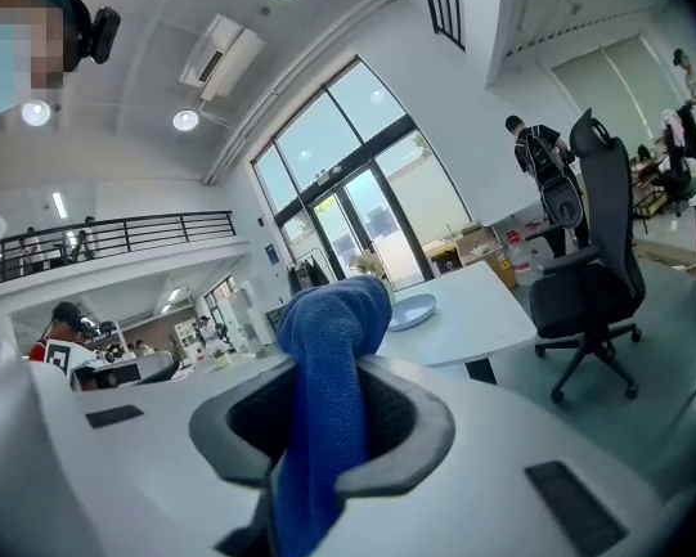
Operator: What's the distance from my viewpoint to the surface at 395,173?
Robot: 297 cm or so.
Operator: distance the surface at 187,166 and the surface at 395,173
Robot: About 521 cm.
Operator: Which has more distance from the camera: the surface at 452,353 or the surface at 189,278?
Robot: It's the surface at 189,278.
